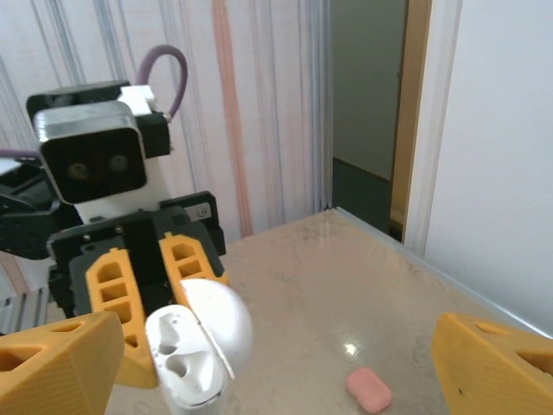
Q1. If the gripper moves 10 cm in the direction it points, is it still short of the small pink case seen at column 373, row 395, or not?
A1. yes

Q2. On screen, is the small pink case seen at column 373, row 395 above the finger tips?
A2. no

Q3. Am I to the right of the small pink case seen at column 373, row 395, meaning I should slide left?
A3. no

